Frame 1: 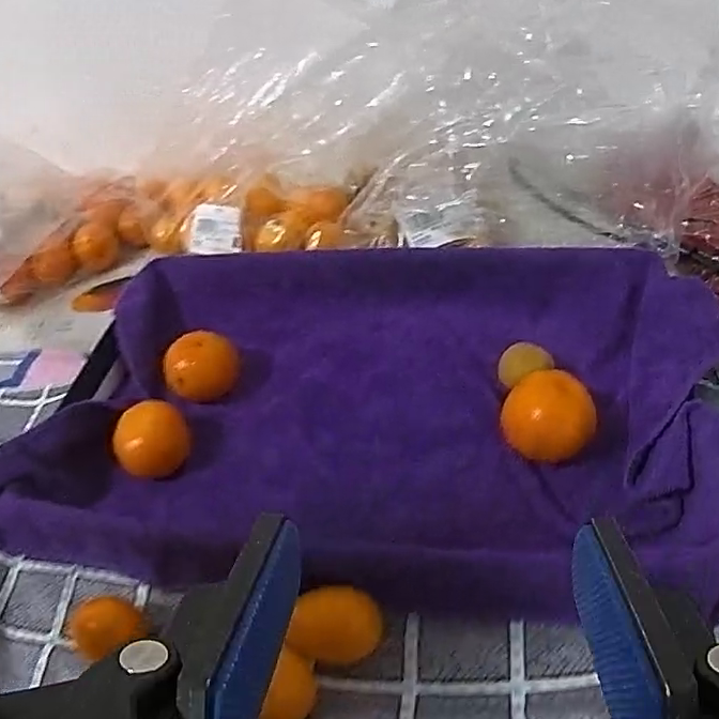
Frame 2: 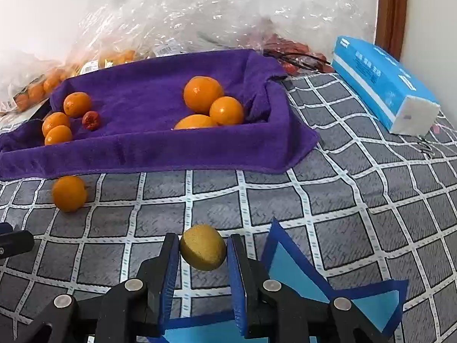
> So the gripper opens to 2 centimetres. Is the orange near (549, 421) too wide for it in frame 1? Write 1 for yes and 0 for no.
1
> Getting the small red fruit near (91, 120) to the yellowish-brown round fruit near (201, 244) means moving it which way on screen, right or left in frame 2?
right
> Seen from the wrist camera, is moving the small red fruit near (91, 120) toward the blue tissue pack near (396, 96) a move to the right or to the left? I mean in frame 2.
right
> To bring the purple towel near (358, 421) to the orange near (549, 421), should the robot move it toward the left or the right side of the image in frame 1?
right
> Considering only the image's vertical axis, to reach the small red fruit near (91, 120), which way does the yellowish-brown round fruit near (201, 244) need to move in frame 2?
up
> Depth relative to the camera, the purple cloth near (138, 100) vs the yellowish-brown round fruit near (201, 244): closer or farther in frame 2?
farther
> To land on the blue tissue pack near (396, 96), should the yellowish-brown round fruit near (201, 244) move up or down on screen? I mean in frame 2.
up
